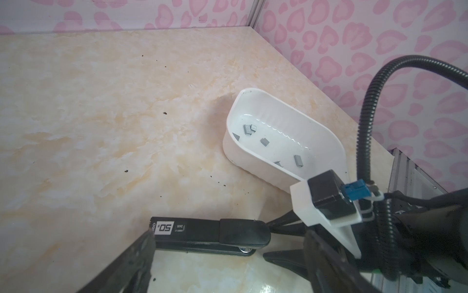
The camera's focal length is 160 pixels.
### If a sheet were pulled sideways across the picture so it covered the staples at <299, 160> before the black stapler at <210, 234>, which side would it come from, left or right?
Right.

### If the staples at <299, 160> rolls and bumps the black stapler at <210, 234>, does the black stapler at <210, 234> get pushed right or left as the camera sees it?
Left.

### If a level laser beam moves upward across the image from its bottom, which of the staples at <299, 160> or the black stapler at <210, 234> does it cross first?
The black stapler.

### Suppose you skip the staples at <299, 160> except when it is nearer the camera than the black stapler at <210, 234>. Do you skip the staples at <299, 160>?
Yes.

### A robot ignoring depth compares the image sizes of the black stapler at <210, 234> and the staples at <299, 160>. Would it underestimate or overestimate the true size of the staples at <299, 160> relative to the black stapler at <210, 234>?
Underestimate.

